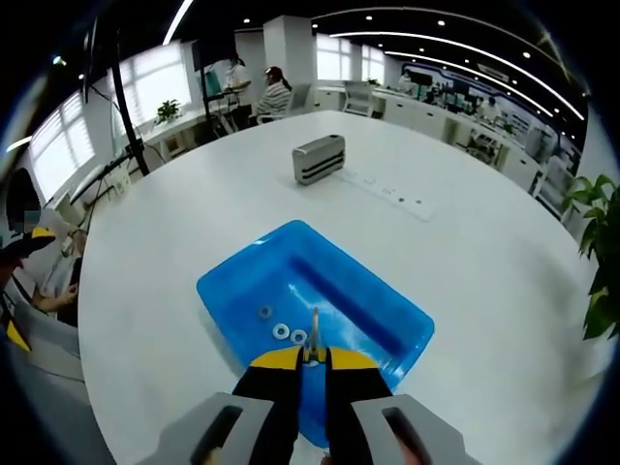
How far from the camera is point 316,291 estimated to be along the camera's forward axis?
0.21 metres

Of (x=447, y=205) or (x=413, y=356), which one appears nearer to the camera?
(x=413, y=356)

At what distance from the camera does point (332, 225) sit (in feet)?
0.91

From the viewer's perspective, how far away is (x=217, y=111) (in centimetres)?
149.6

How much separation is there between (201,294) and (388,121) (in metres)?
2.65

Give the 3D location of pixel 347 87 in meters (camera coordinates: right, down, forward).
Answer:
(0.466, -2.139, 2.082)

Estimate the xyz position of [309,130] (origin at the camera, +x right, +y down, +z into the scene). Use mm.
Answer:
(-9, -392, 600)

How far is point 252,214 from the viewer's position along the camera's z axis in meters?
0.30

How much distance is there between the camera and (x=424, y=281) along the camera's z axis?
0.21m

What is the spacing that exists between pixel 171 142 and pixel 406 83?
537.8 centimetres

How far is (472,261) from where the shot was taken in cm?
22.5

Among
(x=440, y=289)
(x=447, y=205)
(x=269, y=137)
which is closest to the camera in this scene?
(x=440, y=289)

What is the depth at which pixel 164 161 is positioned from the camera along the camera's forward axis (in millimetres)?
1524

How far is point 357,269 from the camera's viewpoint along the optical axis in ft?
0.55

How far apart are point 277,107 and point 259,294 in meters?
2.09

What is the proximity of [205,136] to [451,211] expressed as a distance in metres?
2.57

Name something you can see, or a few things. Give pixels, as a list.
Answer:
- tweezers (313,334)

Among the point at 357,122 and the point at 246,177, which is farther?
the point at 357,122
